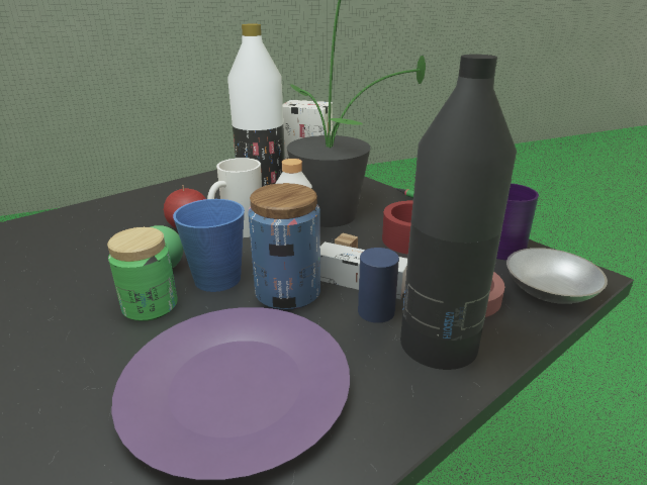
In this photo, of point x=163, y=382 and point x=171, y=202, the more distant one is point x=171, y=202.
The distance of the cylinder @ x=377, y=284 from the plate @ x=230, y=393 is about 20 centimetres.
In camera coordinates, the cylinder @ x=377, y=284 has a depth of 56 centimetres.
